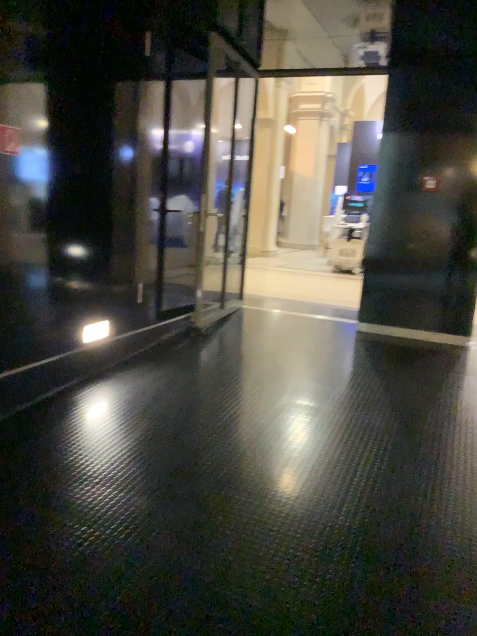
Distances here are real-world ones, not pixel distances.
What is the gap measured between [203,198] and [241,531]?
3.15 meters

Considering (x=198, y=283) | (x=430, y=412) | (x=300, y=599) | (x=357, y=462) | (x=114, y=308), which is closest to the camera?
(x=300, y=599)

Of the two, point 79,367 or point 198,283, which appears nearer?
point 79,367

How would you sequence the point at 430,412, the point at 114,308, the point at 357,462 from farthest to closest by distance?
the point at 114,308 > the point at 430,412 > the point at 357,462

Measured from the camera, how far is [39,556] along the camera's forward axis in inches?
78.8

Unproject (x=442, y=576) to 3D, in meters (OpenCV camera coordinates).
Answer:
(0.78, 1.02, 2.03)

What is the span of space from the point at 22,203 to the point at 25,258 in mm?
314

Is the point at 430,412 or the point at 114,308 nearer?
the point at 430,412

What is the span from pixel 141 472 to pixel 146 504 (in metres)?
0.28

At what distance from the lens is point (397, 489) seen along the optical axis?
8.42 feet

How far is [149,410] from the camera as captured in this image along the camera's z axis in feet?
10.9

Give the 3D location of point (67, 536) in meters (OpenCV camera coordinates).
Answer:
(-0.69, 0.91, 2.13)

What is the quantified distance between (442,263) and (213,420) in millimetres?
2784

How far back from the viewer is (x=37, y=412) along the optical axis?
10.6 feet

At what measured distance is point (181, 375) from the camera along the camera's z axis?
154 inches

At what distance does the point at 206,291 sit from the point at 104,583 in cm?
327

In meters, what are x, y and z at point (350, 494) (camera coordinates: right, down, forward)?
(0.53, 0.87, 2.51)

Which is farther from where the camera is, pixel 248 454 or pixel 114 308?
pixel 114 308

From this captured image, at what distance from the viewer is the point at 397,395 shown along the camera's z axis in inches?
146

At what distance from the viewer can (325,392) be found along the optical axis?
3723 millimetres

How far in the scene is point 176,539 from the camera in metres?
2.15

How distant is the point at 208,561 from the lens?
202cm

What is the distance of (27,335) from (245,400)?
4.72 ft
